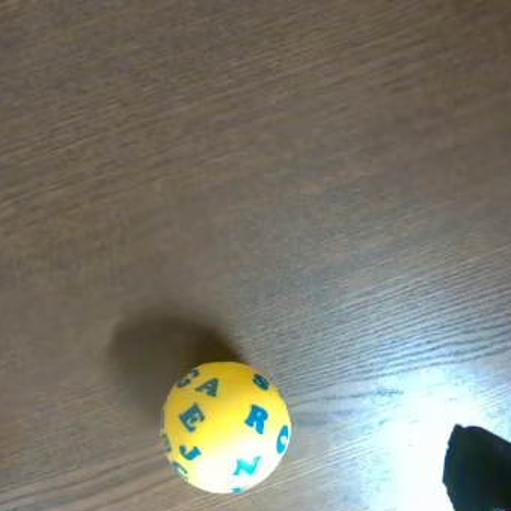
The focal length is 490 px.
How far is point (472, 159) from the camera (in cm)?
28.2
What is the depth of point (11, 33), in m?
0.248
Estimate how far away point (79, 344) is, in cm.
27.5
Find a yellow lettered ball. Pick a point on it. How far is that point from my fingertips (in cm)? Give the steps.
Where the fingertips would meet: pixel (222, 449), depth ≈ 9.5 cm
Yellow lettered ball: pixel (225, 422), depth ≈ 22.7 cm
Ahead = object depth - fingertip depth = 22.7 - 9.5 = 13.2 cm
Right of the fingertips ≈ 0.1 cm
Down from the fingertips ≈ 3.6 cm
Total distance = √(ahead² + right² + down²) = √(13.2² + 0.1² + 3.6²) = 13.7 cm
